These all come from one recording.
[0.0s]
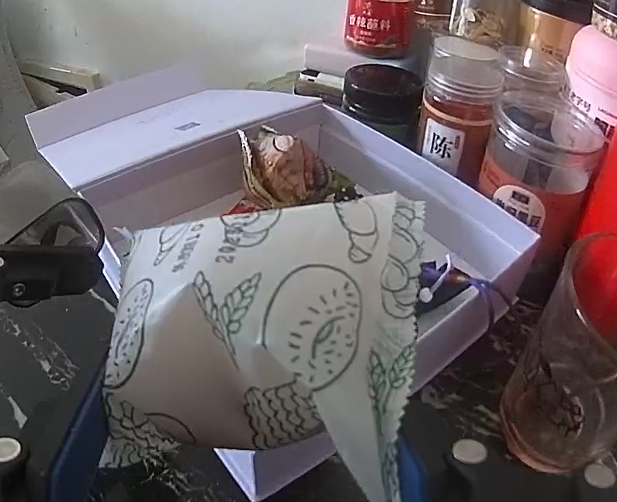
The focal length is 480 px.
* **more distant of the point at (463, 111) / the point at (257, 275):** The point at (463, 111).
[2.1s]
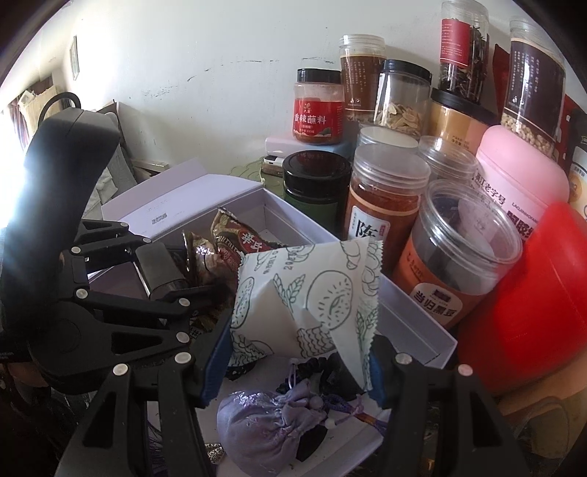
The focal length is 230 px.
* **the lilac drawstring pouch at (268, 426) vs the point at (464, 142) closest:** The lilac drawstring pouch at (268, 426).
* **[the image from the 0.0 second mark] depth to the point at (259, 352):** 9.4 cm.
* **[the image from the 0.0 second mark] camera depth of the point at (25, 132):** 82.9 cm.
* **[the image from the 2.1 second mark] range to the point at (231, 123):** 41.2 cm.
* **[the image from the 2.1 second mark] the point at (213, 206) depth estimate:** 20.7 cm.
